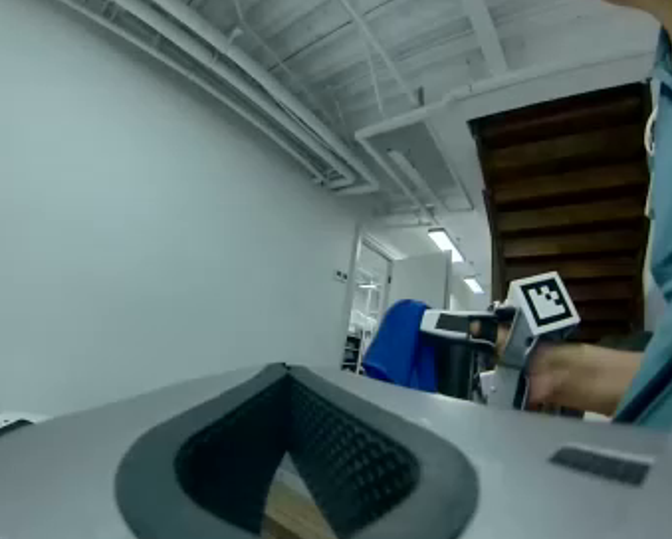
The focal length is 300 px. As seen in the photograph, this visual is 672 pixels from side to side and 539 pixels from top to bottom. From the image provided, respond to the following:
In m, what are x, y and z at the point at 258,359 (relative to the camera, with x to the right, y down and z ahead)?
(-0.524, 0.645, 2.047)

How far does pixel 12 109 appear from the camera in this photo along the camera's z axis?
0.726 m

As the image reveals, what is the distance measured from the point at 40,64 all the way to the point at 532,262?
12.114 feet

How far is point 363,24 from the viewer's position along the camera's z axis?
1.180 meters

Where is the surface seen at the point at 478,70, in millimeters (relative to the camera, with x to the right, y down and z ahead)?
(964, -1215, 1602)

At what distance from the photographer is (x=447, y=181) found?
273.2 cm

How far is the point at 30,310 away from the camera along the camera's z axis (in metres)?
0.902

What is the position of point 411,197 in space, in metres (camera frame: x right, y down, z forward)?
(0.731, -0.674, 2.806)

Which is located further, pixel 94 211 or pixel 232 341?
pixel 232 341

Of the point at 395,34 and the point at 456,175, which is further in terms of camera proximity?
the point at 456,175

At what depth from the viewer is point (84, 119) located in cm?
102.5

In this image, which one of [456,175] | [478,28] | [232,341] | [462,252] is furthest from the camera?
[462,252]

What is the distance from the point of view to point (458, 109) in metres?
1.726

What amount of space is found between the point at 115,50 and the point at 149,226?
41.63 inches

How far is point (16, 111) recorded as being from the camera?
0.743 metres

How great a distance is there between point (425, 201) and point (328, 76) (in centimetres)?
166.5

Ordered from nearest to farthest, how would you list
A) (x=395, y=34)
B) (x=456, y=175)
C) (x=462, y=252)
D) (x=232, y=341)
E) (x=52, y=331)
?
(x=52, y=331) → (x=395, y=34) → (x=232, y=341) → (x=456, y=175) → (x=462, y=252)

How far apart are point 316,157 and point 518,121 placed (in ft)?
5.189

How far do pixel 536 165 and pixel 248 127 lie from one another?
7.043 ft

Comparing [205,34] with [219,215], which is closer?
[205,34]

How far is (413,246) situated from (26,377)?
3988mm

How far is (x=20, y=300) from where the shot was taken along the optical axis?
865 millimetres

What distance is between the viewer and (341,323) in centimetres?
293.3
